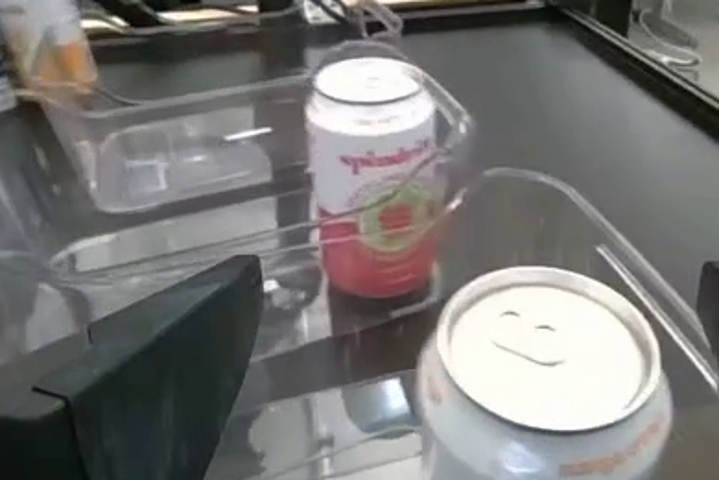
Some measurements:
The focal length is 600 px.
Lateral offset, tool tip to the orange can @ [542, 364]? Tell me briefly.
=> For the orange can @ [542, 364]: 1.7 cm right.
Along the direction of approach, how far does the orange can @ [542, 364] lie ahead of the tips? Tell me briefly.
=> 2.1 cm in the pointing direction.
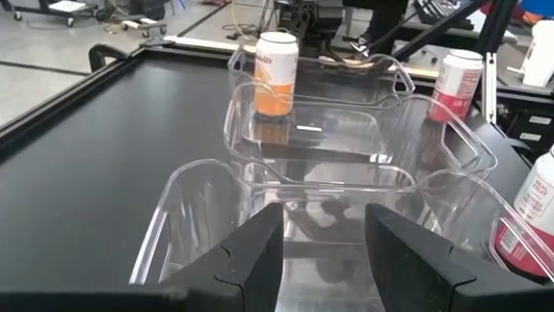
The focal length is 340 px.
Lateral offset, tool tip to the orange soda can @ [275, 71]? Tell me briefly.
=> For the orange soda can @ [275, 71]: 4.4 cm left.
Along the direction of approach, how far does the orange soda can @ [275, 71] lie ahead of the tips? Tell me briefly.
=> 42.8 cm in the pointing direction.
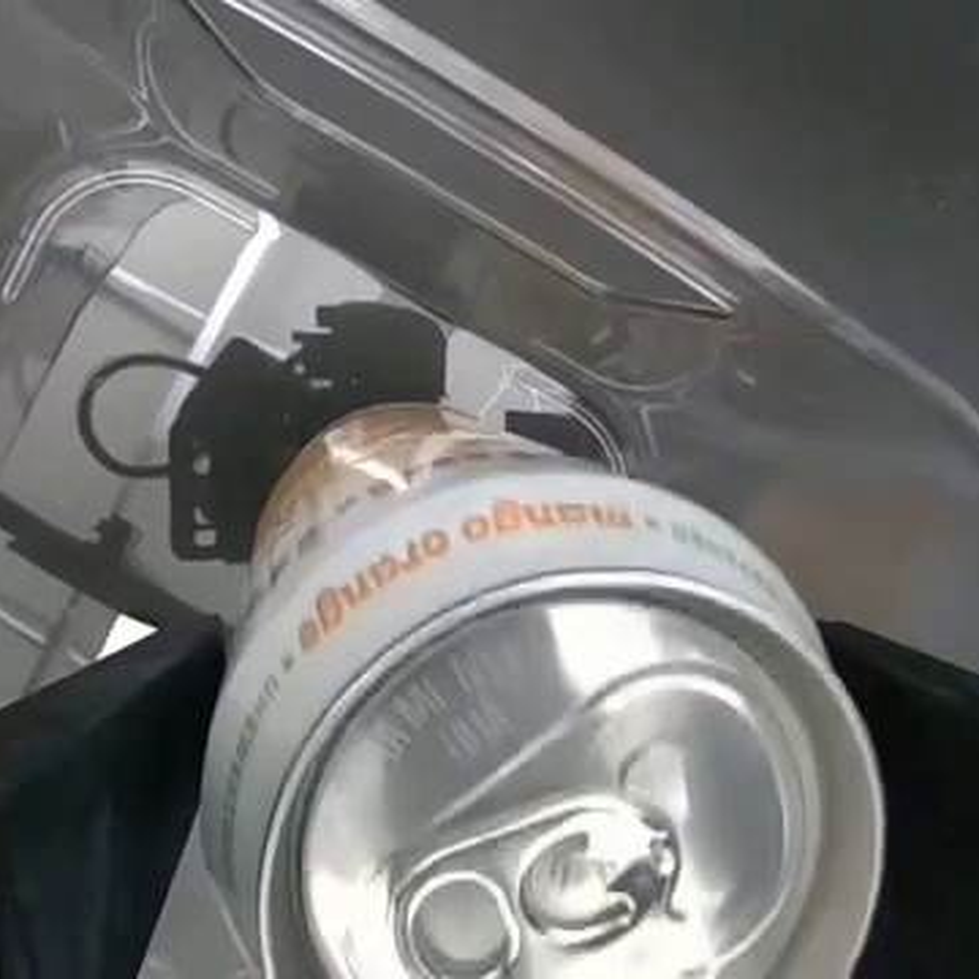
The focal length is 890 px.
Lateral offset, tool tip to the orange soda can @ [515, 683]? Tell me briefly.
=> For the orange soda can @ [515, 683]: 0.4 cm left.
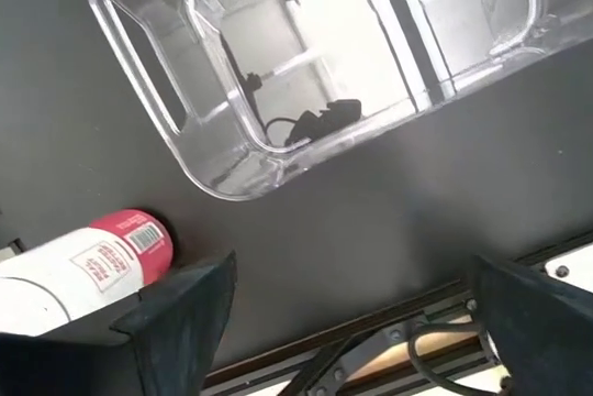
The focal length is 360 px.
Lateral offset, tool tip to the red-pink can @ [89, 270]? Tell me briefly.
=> For the red-pink can @ [89, 270]: 14.7 cm left.
